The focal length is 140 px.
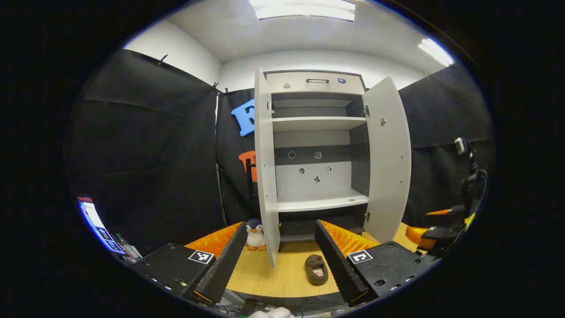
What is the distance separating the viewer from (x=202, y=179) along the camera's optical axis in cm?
90.4

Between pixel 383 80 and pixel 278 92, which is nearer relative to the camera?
pixel 383 80

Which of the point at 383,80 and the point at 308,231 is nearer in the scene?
the point at 383,80

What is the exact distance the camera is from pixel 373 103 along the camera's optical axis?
1.544ft

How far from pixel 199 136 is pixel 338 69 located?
6.167ft

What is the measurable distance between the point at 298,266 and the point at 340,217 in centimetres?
42.4

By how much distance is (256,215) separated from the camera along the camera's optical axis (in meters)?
1.12

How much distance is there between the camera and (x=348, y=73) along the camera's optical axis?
55.9cm

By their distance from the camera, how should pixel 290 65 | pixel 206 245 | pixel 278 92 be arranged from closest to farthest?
pixel 206 245
pixel 278 92
pixel 290 65

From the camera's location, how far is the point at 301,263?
50.1 centimetres

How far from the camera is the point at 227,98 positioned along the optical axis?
1101 mm

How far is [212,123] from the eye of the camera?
1009mm

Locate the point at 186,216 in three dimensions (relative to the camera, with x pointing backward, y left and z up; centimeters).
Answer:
(-69.9, 63.2, -41.2)

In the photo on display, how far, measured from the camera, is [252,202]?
1110 millimetres

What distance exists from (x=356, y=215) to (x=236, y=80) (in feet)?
6.63

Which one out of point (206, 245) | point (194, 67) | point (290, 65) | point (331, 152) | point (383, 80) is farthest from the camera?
point (290, 65)

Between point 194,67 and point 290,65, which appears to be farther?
point 290,65

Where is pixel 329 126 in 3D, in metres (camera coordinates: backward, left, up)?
(-0.714, -0.256, 0.210)

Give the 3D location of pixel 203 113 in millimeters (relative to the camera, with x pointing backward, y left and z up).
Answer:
(-901, 605, 407)

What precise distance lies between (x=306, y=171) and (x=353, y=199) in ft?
1.14

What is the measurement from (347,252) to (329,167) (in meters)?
0.80

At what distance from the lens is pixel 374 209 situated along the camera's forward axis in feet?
1.65

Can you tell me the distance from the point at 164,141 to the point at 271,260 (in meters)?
0.86
